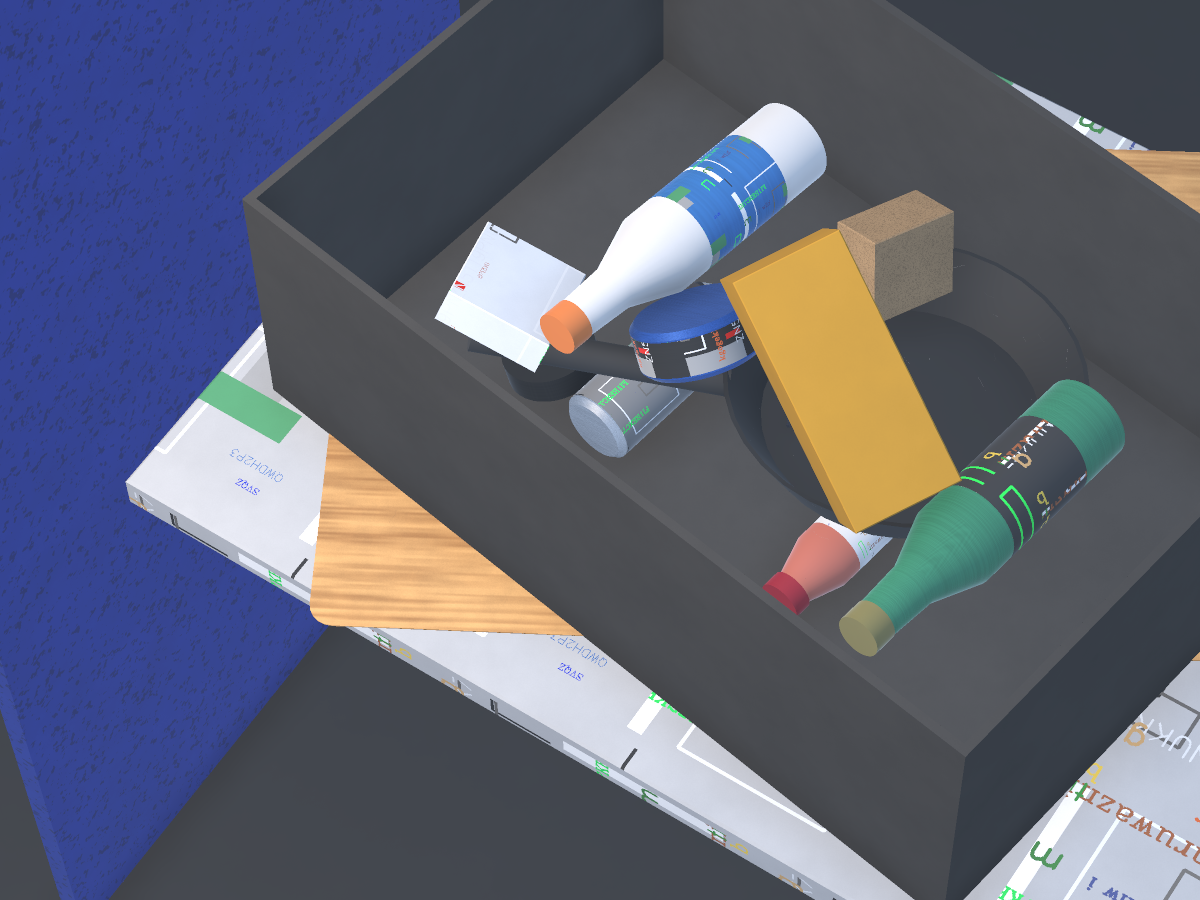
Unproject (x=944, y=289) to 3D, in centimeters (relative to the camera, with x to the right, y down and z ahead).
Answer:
(22.9, -10.7, 246.7)

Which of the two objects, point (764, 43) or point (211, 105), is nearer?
point (764, 43)

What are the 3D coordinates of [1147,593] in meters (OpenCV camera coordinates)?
(0.331, 0.087, 2.246)

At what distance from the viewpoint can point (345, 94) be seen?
9.739 feet

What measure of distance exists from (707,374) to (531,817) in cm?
110.1

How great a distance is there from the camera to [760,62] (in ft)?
8.568

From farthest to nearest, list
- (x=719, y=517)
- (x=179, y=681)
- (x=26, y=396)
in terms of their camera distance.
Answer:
(x=179, y=681) > (x=26, y=396) > (x=719, y=517)

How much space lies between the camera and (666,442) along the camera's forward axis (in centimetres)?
252.8

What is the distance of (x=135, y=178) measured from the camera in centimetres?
272.5

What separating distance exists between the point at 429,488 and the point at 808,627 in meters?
0.372

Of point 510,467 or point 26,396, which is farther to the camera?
point 26,396

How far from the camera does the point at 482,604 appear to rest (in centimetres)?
246.3

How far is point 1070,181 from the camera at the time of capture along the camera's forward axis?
7.963ft

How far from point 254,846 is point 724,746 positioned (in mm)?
1059

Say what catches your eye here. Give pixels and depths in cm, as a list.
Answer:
- bottle (991,509): 228.5 cm

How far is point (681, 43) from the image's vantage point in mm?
2674

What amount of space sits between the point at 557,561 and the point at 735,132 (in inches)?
12.17

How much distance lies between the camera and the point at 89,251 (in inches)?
106.97
